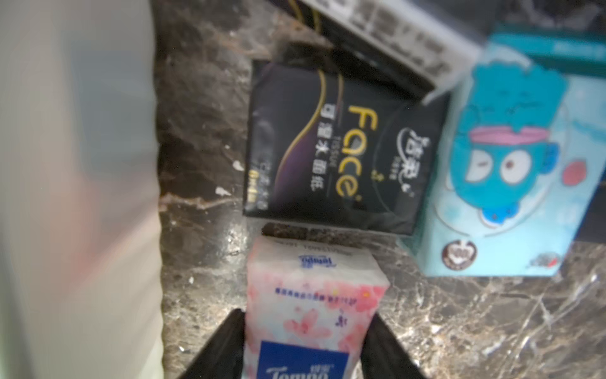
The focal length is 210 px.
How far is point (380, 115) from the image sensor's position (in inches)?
2.63

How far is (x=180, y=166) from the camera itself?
9.0cm

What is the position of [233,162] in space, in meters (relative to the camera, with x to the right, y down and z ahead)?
(-0.028, -0.012, 0.091)

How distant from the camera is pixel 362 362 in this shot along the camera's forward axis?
8.7 centimetres

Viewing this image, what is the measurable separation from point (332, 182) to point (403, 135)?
0.087 feet

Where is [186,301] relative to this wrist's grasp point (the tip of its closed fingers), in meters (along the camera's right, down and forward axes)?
(-0.058, 0.000, 0.012)

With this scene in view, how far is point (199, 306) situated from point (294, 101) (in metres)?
0.104

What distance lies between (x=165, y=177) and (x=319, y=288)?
77 millimetres

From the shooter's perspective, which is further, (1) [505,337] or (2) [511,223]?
(1) [505,337]

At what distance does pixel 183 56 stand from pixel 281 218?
68 millimetres

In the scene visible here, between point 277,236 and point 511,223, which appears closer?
point 511,223

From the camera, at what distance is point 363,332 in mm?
78

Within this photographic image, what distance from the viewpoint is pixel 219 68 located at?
8.1cm

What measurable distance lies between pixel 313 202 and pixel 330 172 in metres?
0.011

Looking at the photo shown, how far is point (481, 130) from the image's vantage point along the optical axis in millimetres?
63

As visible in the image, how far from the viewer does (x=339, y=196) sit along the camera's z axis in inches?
2.87

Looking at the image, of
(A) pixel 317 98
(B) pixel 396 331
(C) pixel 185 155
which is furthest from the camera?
(B) pixel 396 331

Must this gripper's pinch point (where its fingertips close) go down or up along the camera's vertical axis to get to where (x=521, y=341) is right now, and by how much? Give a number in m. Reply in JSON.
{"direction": "down", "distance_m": 0.028}

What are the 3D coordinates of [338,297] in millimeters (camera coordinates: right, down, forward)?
(14, 34, 74)

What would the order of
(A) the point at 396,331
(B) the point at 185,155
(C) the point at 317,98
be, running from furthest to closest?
(A) the point at 396,331, (B) the point at 185,155, (C) the point at 317,98

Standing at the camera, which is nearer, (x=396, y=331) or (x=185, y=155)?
(x=185, y=155)

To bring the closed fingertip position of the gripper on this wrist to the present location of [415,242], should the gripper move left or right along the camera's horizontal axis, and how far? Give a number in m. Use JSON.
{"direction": "right", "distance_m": 0.043}

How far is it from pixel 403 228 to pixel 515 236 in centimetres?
3.5

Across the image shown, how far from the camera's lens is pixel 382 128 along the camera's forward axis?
0.068 meters

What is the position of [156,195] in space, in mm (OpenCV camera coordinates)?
(-62, 1, 92)

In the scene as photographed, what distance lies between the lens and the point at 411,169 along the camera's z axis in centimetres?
7.1

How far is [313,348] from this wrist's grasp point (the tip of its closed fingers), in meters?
0.017
